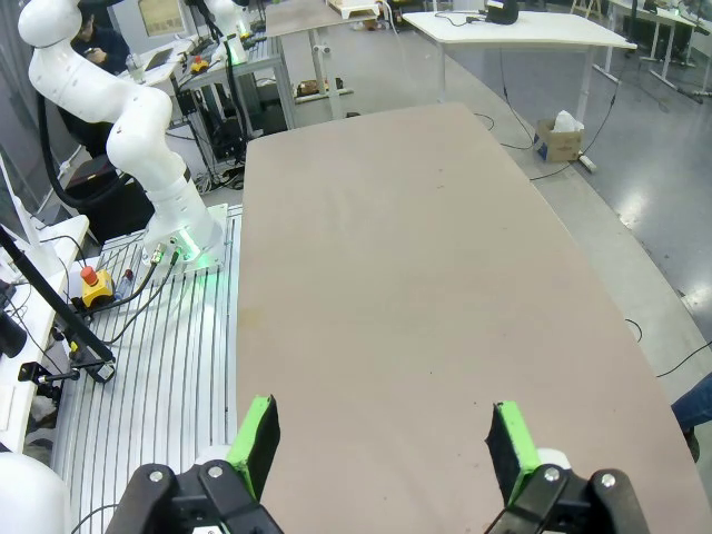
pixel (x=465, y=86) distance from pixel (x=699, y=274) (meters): 2.43
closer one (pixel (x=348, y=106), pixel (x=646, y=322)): pixel (x=646, y=322)
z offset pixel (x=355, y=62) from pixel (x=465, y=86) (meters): 0.79
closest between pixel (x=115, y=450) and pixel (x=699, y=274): pixel (x=115, y=450)
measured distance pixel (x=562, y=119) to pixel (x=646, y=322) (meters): 1.40
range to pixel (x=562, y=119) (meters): 2.14
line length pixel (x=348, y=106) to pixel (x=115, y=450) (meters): 3.14
